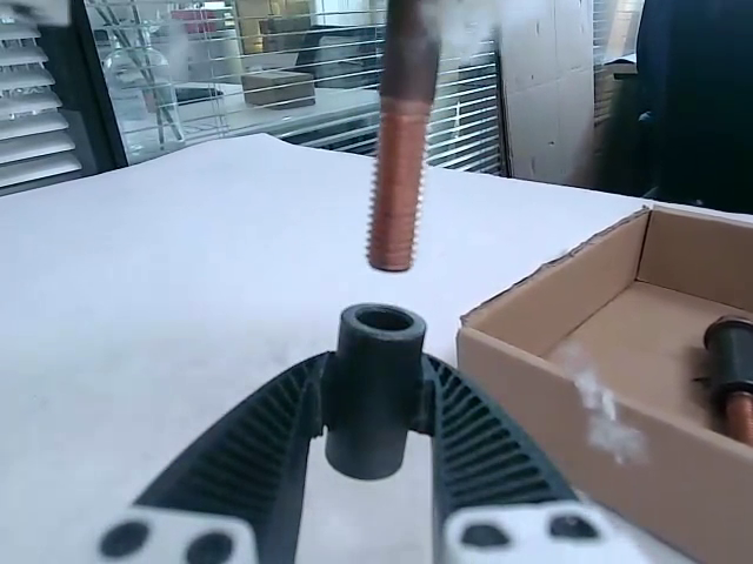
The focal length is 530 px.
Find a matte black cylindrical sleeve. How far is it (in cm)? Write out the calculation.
Location: (379, 341)
Edges: (373, 303), (375, 479)
Apparent size = √((375 - 373)² + (479 - 303)²) = 176 px
Physical size ≈ 3.9 cm
Depth = focal length × physical size / apparent size = 530 × 3.9 / 176 = 11.7 cm
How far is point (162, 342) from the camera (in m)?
0.27
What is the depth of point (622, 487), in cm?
15.5
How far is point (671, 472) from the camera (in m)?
0.14
